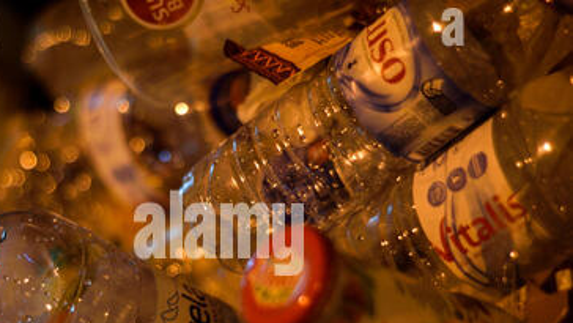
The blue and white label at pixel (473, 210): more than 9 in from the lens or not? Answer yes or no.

yes

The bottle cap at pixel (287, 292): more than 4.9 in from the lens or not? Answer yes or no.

yes

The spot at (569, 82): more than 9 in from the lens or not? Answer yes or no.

yes

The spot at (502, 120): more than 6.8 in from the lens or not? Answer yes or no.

yes

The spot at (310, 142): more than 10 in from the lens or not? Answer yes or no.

yes

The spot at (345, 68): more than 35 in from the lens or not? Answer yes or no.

no

